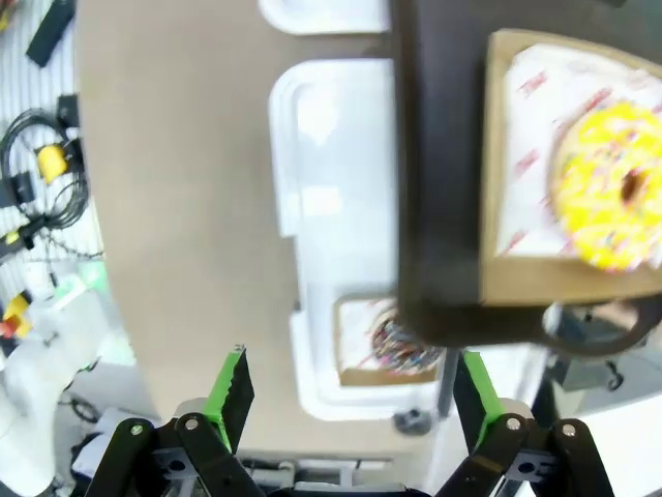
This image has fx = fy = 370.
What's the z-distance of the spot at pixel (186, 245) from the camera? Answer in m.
roughly 0.433 m
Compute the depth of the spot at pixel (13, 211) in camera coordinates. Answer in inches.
roughly 22.0 in
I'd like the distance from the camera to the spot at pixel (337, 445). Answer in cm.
roughly 56.5 cm
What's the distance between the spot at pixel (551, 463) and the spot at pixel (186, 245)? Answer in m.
roughly 0.431 m
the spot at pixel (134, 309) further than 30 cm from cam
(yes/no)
yes
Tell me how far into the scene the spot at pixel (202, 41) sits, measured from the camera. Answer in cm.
roughly 33.9 cm
